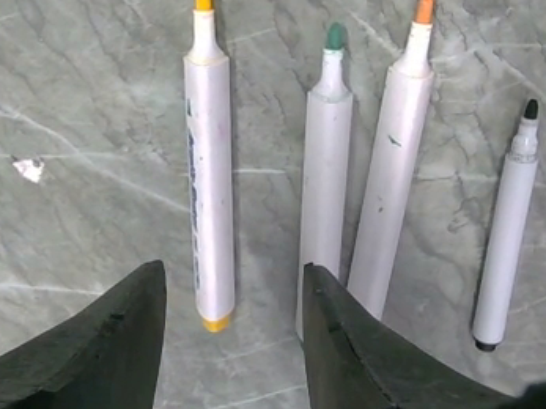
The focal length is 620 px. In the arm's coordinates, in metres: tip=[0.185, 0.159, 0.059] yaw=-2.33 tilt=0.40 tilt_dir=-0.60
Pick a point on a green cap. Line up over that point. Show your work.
Green cap: pixel (337, 32)
Going straight down, the gripper lands at: (247, 185)
Gap right in the image ~ 0.024 m
Gap up in the image ~ 0.049 m
Image right, in the arm's axes = (cos(yaw), sin(yaw)) = (cos(-2.33), sin(-2.33)) = (-0.688, -0.725)
Image up, in the arm's axes = (-sin(yaw), cos(yaw)) = (0.725, -0.688)
Move = gap right * image right + gap up * image up = 0.024 * (-0.688, -0.725) + 0.049 * (0.725, -0.688) = (0.019, -0.051) m
Goal = tip + move = (0.185, 0.159) + (0.019, -0.051) = (0.204, 0.108) m
Length of the move = sqrt(0.019**2 + (-0.051)**2) = 0.054 m
Lined up already (within 0.02 m)? 0.054 >= 0.02, so no
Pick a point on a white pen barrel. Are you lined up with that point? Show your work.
White pen barrel: pixel (406, 93)
Going straight down, the gripper lands at: (247, 185)
Gap right in the image ~ 0.044 m
Gap up in the image ~ 0.034 m
Image right, in the arm's axes = (cos(yaw), sin(yaw)) = (cos(-2.33), sin(-2.33)) = (-0.688, -0.725)
Image up, in the arm's axes = (-sin(yaw), cos(yaw)) = (0.725, -0.688)
Move = gap right * image right + gap up * image up = 0.044 * (-0.688, -0.725) + 0.034 * (0.725, -0.688) = (-0.006, -0.055) m
Goal = tip + move = (0.185, 0.159) + (-0.006, -0.055) = (0.179, 0.104) m
Length of the move = sqrt((-0.006)**2 + (-0.055)**2) = 0.055 m
Lined up (within 0.02 m)? 0.055 >= 0.02, so no
